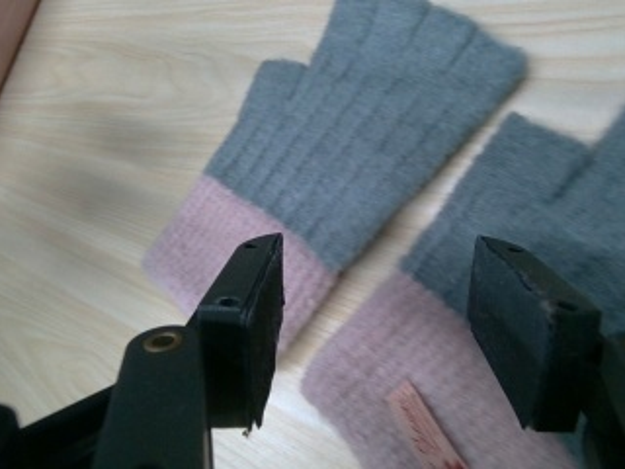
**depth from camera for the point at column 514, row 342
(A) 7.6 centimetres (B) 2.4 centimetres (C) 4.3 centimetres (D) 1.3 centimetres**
A

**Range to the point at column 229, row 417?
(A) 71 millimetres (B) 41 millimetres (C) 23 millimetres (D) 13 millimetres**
A

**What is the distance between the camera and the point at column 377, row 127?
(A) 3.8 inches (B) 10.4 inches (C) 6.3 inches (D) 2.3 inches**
C

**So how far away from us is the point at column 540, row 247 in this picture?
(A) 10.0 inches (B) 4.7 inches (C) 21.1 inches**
B

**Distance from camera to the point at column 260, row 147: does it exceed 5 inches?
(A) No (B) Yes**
B

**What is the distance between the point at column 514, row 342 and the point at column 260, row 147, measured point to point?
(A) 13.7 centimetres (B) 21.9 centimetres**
A

